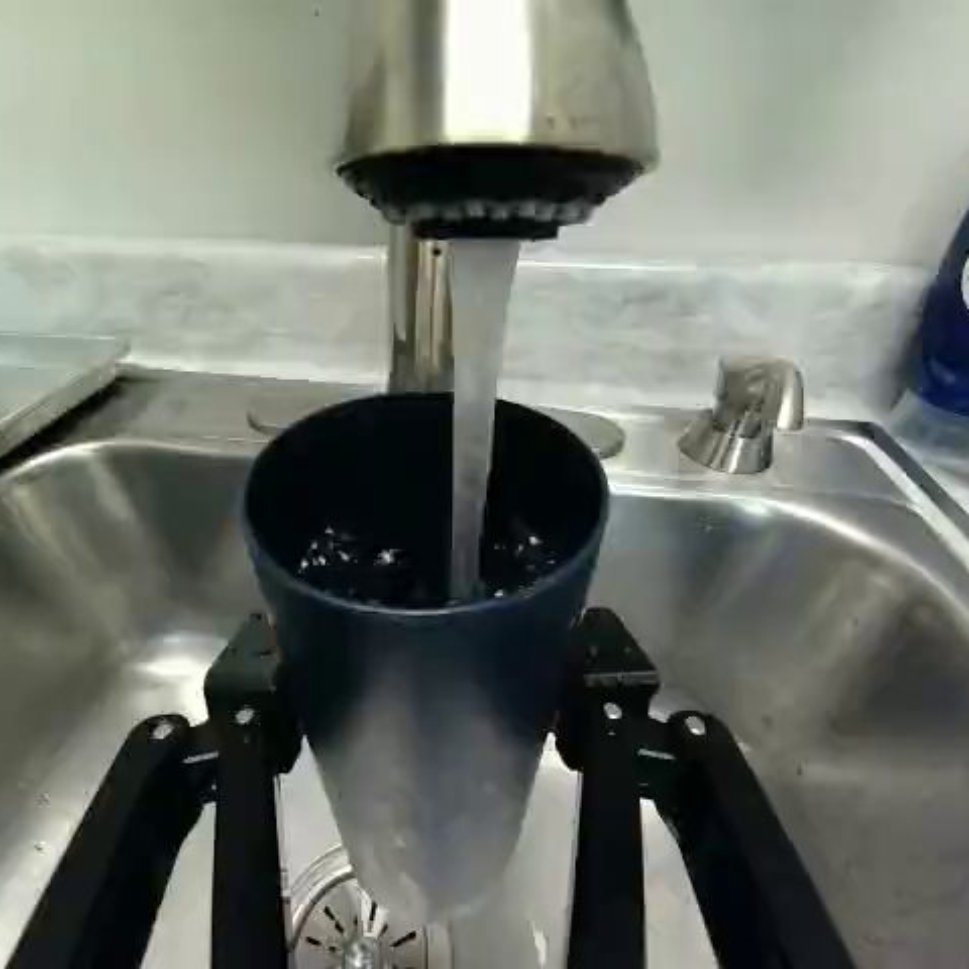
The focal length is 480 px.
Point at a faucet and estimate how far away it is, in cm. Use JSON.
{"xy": [739, 428], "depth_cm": 28.9}
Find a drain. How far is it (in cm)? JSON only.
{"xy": [346, 929], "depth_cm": 28.7}
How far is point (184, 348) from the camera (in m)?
0.421
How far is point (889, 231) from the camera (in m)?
0.312
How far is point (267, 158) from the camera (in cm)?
34.7
